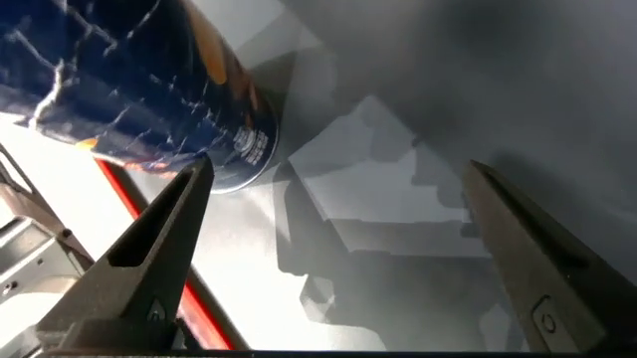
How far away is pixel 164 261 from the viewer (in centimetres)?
8.1

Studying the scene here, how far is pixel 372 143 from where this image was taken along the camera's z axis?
192 millimetres

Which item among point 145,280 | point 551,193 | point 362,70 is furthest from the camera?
point 362,70

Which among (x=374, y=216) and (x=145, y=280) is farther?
(x=374, y=216)

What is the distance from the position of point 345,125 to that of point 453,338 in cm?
12.9

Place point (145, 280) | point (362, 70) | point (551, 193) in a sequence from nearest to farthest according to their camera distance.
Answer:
point (145, 280) → point (551, 193) → point (362, 70)

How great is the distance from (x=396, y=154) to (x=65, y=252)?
37.2cm

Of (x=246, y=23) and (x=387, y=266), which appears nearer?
(x=387, y=266)

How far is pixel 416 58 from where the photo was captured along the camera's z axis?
7.76 inches

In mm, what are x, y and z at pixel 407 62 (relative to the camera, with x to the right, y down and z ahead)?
(55, -71, 198)

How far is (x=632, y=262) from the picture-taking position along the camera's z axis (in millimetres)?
159

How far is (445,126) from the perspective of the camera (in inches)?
7.38

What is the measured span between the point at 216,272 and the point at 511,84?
0.204 meters

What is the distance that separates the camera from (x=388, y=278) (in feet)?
0.578

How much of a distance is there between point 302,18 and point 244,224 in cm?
13.9

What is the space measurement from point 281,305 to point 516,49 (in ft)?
0.656

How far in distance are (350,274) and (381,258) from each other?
19mm

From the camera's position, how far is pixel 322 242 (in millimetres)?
185

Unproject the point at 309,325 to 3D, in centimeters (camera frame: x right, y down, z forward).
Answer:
(-0.4, 8.1, 17.8)

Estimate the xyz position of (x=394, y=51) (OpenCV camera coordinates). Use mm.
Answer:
(48, -79, 200)

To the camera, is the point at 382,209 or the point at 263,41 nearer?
the point at 382,209

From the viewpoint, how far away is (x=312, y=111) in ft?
0.659

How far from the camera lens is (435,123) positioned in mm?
189
